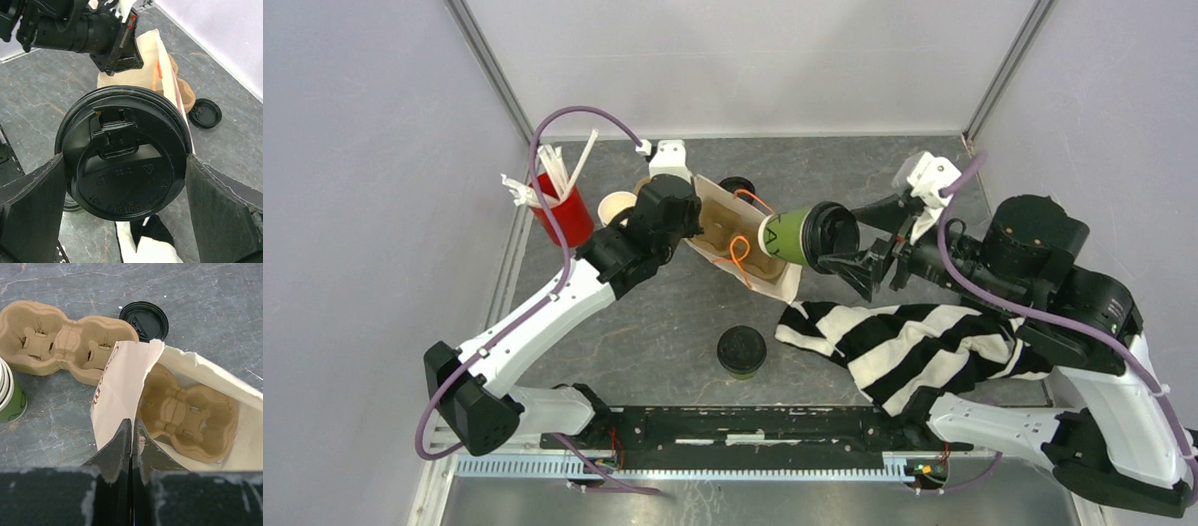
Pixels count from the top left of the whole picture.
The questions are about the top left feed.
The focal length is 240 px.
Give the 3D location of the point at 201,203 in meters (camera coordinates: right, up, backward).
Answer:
(0.032, -0.034, -0.114)

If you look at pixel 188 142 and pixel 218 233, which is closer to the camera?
pixel 218 233

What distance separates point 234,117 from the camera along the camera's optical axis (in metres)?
0.732

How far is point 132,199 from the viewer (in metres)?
0.151

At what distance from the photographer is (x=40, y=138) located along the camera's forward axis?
649mm

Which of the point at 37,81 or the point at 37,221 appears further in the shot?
the point at 37,81

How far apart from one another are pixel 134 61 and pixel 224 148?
403 millimetres

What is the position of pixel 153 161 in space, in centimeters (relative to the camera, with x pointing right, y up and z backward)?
(1.3, -1.8, -14.4)

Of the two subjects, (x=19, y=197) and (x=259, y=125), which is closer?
(x=19, y=197)

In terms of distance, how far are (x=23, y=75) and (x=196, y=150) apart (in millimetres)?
564

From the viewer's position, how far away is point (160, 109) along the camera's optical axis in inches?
5.68

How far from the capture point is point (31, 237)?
0.089m

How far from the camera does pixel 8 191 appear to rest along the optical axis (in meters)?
0.088

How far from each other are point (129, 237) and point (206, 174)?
47.3cm

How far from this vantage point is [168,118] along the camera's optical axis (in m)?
0.146

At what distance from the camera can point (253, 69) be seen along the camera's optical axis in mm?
771

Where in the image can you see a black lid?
(125, 158)

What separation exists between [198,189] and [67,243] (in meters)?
0.495
